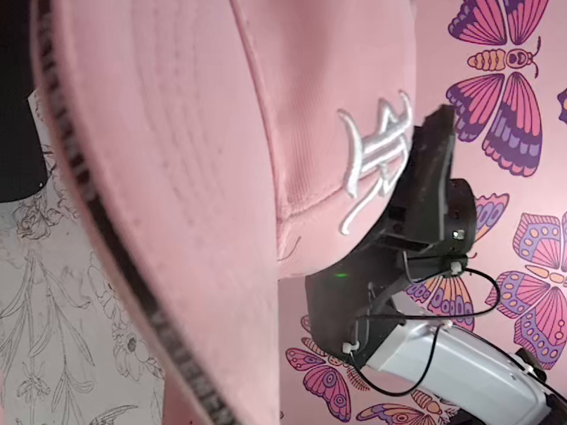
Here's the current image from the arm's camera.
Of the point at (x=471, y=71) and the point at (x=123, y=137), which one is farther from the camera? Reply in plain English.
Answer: The point at (x=471, y=71) is deeper.
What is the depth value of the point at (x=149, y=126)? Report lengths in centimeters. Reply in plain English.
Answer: Roughly 7.0 cm from the viewpoint.
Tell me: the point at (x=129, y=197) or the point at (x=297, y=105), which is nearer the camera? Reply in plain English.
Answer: It's the point at (x=129, y=197).
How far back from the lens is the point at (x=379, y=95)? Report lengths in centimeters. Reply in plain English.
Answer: Approximately 14.6 cm.
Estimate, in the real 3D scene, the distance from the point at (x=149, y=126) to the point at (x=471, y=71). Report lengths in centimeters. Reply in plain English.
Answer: Best guess: 71.5 cm.
